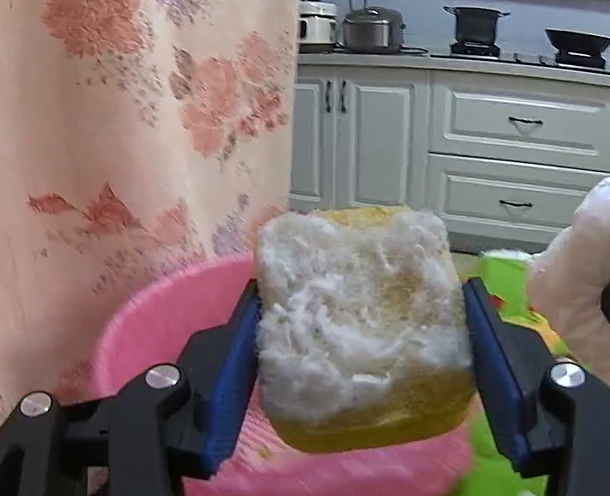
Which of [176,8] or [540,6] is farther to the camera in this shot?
[540,6]

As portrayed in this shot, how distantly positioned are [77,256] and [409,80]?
1.522 meters

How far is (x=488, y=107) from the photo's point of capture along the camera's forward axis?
151.2cm

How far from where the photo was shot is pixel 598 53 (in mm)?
1415

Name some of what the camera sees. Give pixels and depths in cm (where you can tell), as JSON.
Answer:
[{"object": "pink plastic bag", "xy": [161, 355]}, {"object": "floral curtain", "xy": [38, 28], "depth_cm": 26.1}]

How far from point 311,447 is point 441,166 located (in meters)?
1.702

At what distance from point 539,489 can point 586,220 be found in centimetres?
18.8

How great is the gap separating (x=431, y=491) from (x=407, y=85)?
64.10 inches

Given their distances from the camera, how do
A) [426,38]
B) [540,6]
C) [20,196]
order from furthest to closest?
[426,38] > [540,6] > [20,196]

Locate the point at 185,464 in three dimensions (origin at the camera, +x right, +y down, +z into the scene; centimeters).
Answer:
(-2.2, 3.8, 7.2)

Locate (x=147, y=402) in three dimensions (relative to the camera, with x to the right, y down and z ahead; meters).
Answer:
(-0.029, 0.029, 0.076)

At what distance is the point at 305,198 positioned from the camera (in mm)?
2007

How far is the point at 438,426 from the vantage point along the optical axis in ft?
0.345

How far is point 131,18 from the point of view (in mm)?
298

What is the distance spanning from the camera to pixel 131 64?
1.028 feet

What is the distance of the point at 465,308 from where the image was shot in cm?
10.7

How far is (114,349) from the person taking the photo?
0.271 meters

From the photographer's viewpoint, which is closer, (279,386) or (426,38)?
(279,386)
